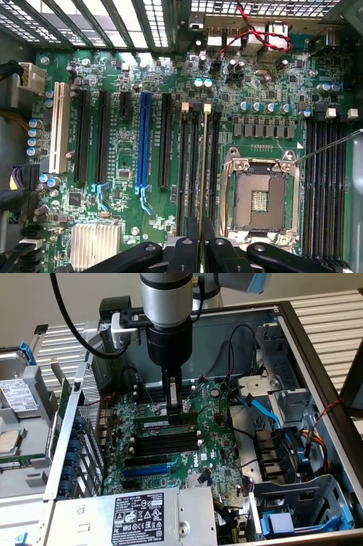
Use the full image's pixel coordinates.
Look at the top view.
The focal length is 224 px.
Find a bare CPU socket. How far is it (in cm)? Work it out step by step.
Position in the image: (261, 196)
Edges: (258, 230), (261, 172)
Apparent span = √((261 - 258)² + (230 - 172)²) = 58 px
Actual span ≈ 5.7 cm
Distance from the camera = focal length × actual span / apparent span = 224 × 5.7 / 58 = 22.0 cm
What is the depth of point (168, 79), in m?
0.225
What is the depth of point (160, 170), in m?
0.214
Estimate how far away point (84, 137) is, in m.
0.219
